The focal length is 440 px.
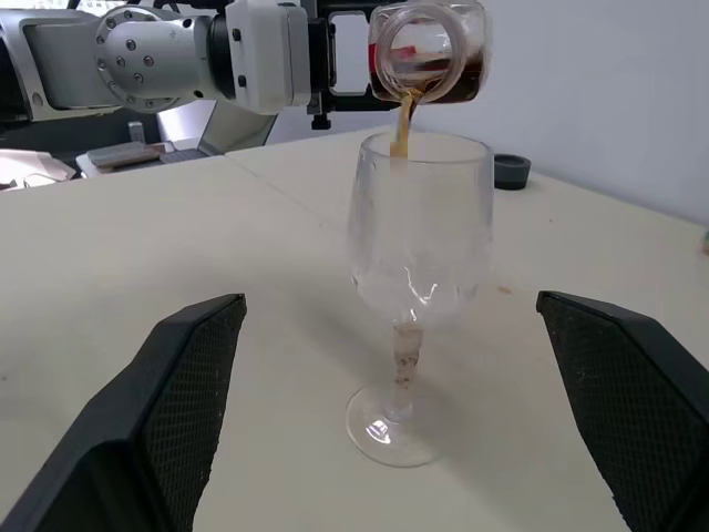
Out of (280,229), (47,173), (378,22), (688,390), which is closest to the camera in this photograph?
(688,390)

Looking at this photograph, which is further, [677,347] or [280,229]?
[280,229]

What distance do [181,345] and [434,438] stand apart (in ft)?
0.721

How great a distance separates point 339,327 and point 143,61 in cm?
22.2

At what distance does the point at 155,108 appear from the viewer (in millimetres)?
272

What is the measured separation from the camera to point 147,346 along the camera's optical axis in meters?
0.071

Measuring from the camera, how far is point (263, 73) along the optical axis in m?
0.218

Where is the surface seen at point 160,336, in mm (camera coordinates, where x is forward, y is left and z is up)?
(73, 31, -12)

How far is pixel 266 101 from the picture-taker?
22.5 centimetres

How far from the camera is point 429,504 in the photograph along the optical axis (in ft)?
0.728

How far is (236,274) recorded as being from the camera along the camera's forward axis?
0.412 meters

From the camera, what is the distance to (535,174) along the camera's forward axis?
0.660 meters

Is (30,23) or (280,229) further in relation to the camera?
(280,229)

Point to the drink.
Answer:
[399,124]

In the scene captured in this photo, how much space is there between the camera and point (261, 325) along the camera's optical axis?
0.346 metres

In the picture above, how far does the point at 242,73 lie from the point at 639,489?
0.756ft

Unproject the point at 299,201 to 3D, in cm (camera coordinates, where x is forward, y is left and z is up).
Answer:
(57.0, 6.3, 8.6)

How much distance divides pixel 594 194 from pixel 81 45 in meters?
0.603
